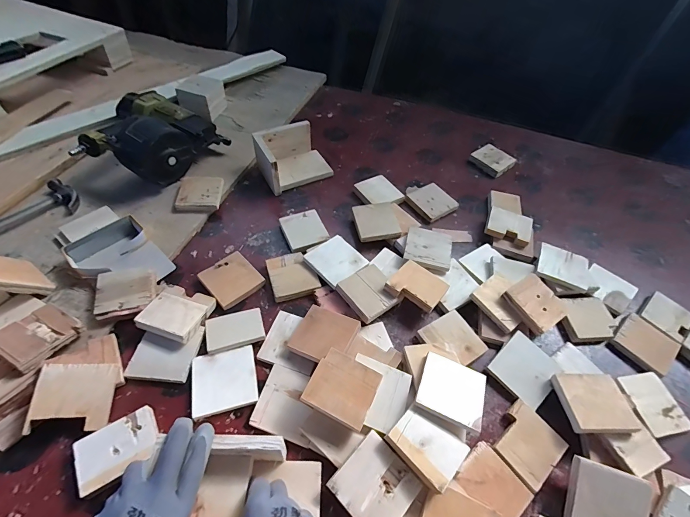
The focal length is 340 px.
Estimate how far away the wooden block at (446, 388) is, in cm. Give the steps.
Opposite edges: (420, 378), (483, 407)
Physical size ≈ 10.0 cm
Size in the image = sqrt((483 - 420)^2 + (407 - 378)^2) = 69 px
Distance from the camera = focal length * physical size / size in the image = 340 * 10.0 / 69 = 49.3 cm
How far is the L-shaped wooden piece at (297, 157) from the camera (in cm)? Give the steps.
Opposite edges: (261, 172), (319, 152)
Physical size ≈ 14.5 cm
Size in the image = sqrt((319 - 261)^2 + (172 - 152)^2) = 61 px
Distance from the camera = focal length * physical size / size in the image = 340 * 14.5 / 61 = 80.8 cm
